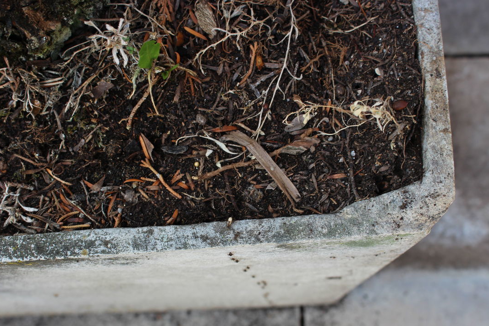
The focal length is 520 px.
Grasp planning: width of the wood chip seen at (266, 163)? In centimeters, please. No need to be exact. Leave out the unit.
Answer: 1
